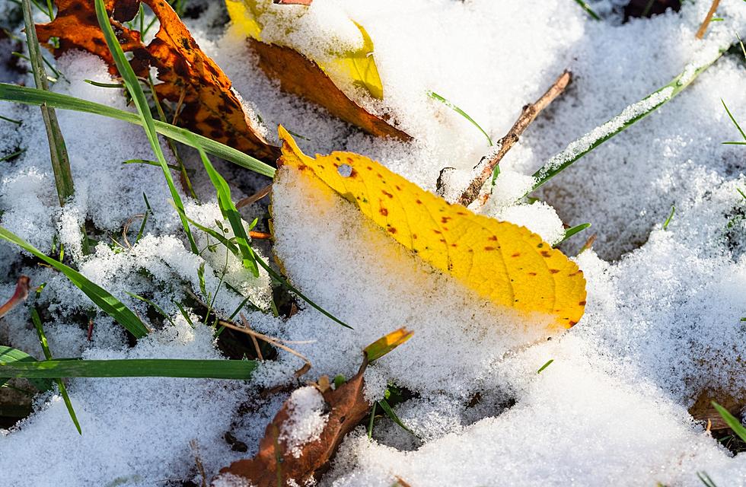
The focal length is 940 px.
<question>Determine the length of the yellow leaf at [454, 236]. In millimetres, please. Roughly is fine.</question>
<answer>Looks like 60 mm.</answer>
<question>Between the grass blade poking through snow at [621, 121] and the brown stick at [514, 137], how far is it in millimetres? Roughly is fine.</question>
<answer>Straight line: 22 mm.</answer>
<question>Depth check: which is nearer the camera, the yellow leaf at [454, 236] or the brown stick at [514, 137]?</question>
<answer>The yellow leaf.</answer>
